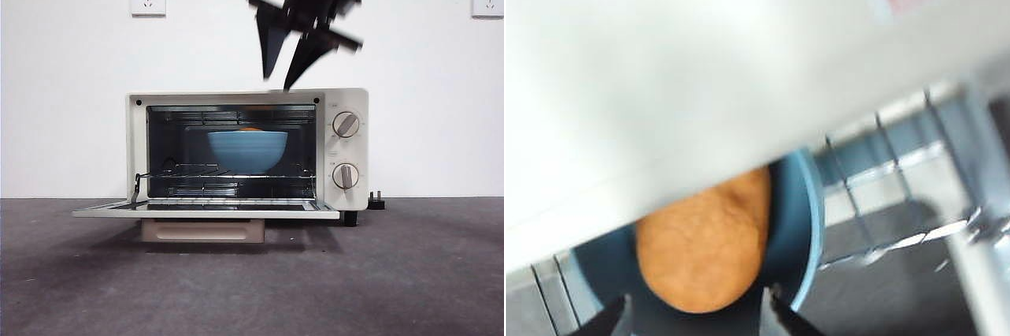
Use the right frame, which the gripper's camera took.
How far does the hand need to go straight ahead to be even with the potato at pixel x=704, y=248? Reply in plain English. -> To be level with the potato at pixel x=704, y=248, the gripper must still advance 8.4 centimetres.
